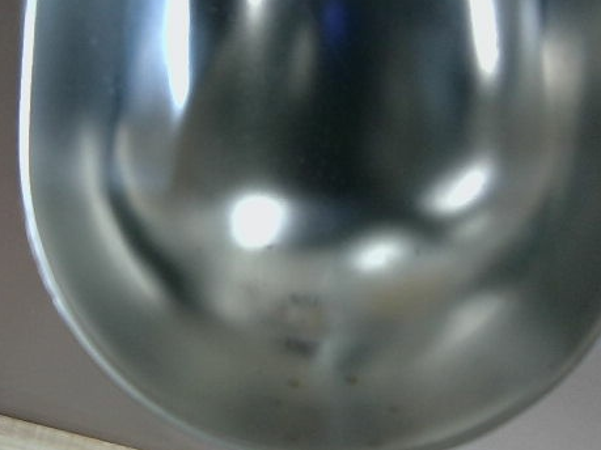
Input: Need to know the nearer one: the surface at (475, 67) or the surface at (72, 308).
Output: surface at (72, 308)
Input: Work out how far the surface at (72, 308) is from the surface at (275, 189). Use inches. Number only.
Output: 2.5
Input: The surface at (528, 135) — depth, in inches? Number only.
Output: 7.1
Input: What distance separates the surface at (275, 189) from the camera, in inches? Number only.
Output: 6.8
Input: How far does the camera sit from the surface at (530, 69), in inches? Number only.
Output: 7.2
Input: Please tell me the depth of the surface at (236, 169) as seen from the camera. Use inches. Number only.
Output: 6.9
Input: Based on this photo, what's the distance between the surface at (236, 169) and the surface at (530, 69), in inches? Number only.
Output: 3.6
